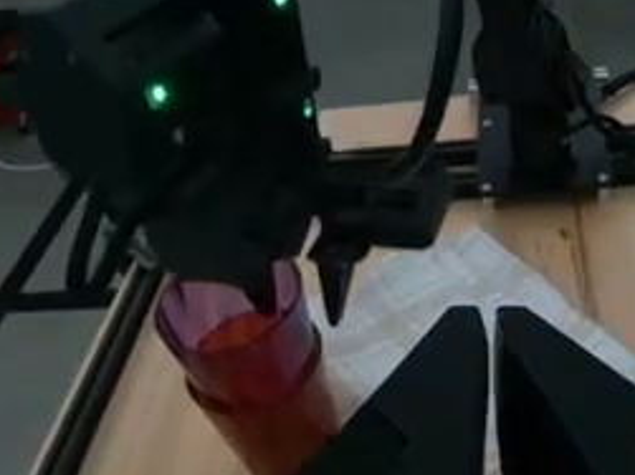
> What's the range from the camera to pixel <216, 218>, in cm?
35.6
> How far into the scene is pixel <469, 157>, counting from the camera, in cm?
81.0
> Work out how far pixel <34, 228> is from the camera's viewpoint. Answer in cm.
252.7
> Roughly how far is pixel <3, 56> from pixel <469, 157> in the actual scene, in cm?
263.0
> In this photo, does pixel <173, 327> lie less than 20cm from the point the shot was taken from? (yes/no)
No
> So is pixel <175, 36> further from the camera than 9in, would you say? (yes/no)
Yes
